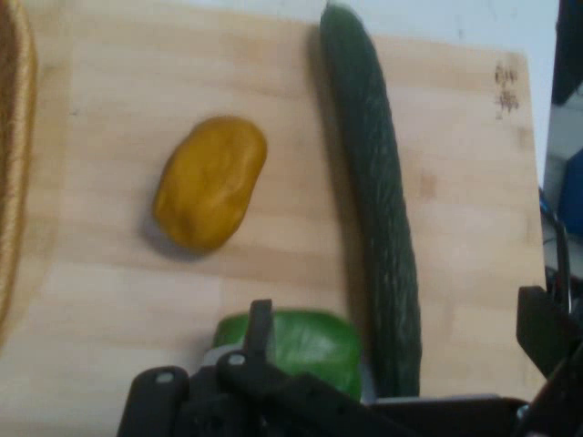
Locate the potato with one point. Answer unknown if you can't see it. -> (209, 181)
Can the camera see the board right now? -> yes
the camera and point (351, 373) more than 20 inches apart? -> no
